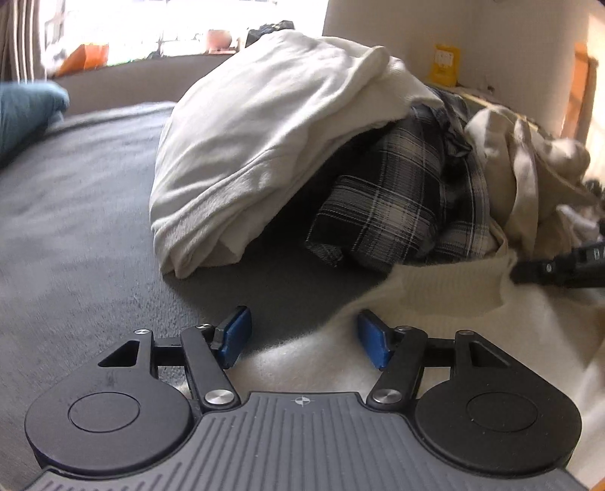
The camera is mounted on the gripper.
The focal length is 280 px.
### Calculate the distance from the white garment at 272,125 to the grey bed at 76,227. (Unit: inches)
It's about 8.2 in.

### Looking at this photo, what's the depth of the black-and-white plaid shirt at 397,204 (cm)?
Depth: 17.4 cm.

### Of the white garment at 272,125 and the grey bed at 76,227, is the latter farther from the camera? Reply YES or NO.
YES

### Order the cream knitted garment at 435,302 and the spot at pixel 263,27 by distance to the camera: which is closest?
The cream knitted garment at 435,302 is closer.

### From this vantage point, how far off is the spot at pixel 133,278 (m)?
Somewhere near 0.173 m.

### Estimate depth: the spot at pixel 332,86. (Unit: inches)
Roughly 6.4 in.

